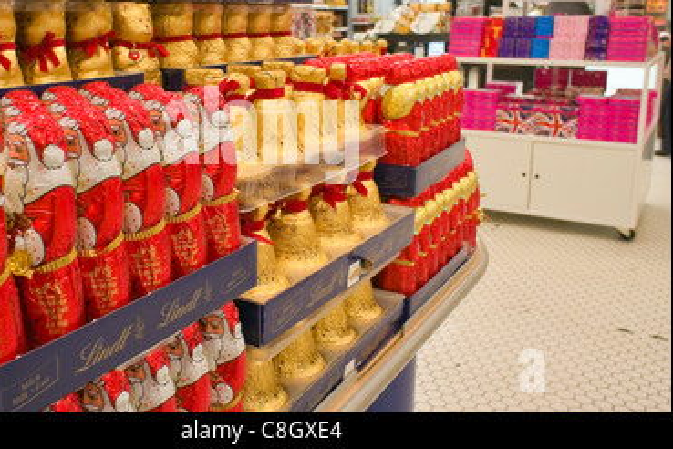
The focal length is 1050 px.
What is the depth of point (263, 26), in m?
1.721
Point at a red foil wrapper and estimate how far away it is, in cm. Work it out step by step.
Position in the image: (42, 225)
Endpoints: (31, 104), (55, 338)
Size in pixels = √((55 - 31)² + (338 - 104)²) = 235 px
Actual size ≈ 19.7 cm
Depth = focal length · actual size / size in pixels = 1050 · 19.7 / 235 = 88.0 cm
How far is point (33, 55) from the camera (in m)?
1.277
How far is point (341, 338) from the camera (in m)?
1.326
